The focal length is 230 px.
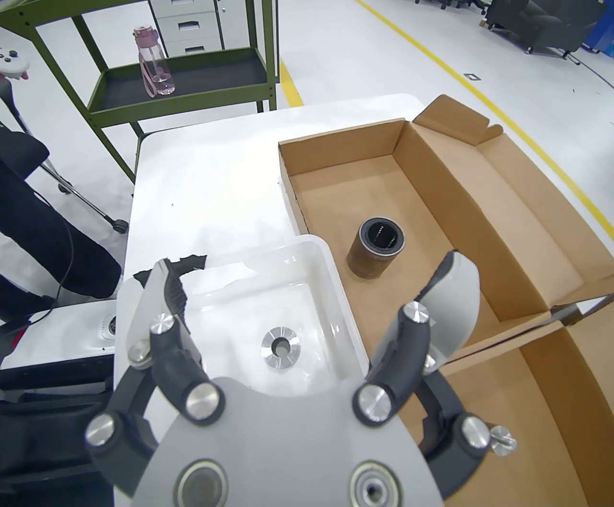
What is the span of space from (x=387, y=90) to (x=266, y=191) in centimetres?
172.6

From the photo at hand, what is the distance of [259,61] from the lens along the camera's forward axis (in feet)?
3.00

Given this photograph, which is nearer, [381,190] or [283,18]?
[381,190]

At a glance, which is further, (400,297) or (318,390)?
(400,297)

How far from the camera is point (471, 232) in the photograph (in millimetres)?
281

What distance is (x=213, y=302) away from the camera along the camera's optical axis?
0.938ft

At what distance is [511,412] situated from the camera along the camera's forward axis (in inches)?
8.66

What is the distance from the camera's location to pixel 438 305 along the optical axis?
0.09 metres

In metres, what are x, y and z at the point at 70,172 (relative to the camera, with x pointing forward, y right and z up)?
(1.204, -1.291, 0.409)

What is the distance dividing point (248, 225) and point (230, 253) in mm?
134

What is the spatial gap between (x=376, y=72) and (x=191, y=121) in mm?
1440

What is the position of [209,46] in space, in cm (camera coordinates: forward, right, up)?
(134.5, -56.4, 123.2)

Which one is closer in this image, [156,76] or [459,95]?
[156,76]

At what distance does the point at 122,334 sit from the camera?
0.19 meters

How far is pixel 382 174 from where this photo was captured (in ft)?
1.23

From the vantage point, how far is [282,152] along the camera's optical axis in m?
0.34

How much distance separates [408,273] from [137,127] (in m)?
1.29
